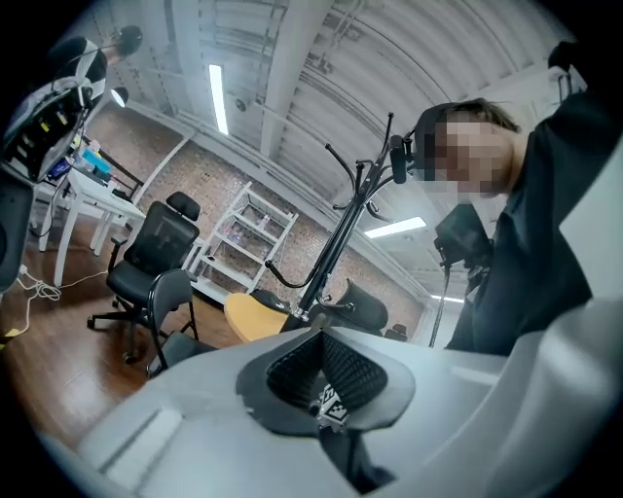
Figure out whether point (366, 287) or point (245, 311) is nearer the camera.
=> Point (245, 311)
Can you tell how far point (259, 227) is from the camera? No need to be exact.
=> Approx. 8 ft
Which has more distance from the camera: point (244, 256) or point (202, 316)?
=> Point (244, 256)
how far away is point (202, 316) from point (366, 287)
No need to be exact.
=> Approx. 12 ft
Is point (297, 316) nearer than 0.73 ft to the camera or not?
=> No
